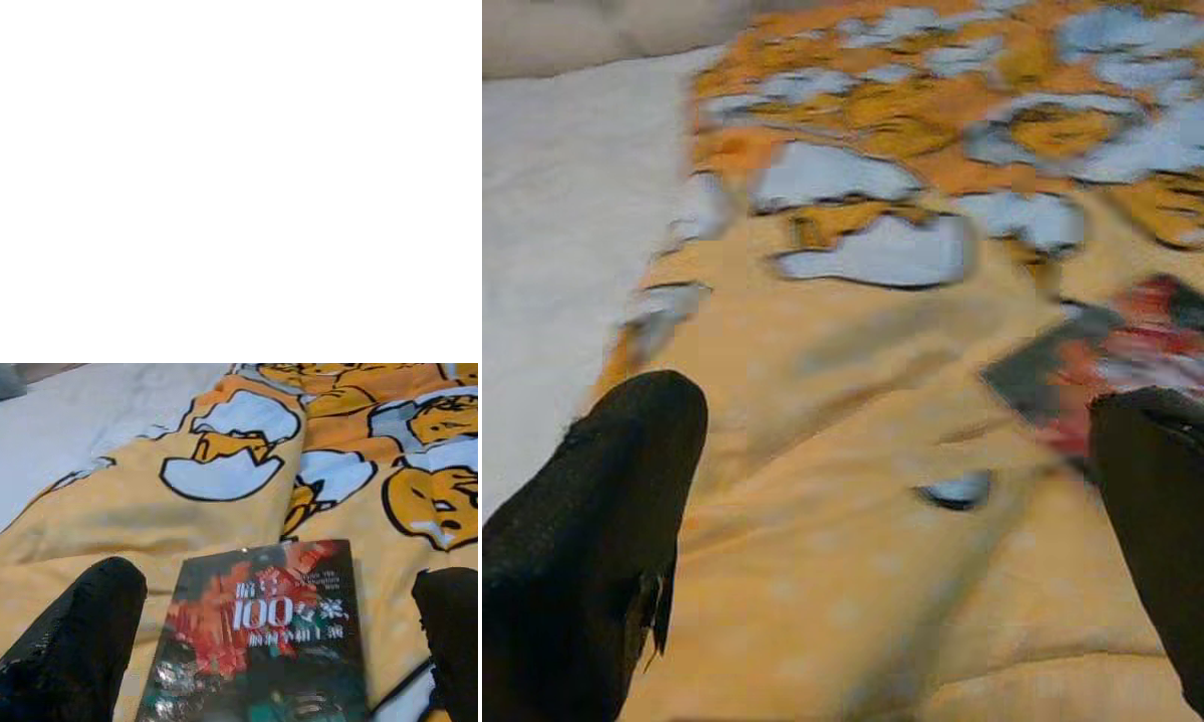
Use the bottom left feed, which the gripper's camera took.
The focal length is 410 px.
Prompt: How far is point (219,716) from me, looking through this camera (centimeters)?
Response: Around 23.1 cm

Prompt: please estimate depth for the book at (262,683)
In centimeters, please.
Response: Around 23.9 cm

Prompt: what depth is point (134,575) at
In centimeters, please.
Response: Around 9.9 cm

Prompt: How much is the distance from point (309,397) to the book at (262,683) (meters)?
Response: Around 0.473 m

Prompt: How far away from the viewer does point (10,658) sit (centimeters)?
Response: Around 6.3 cm

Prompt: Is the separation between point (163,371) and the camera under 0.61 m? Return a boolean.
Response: False

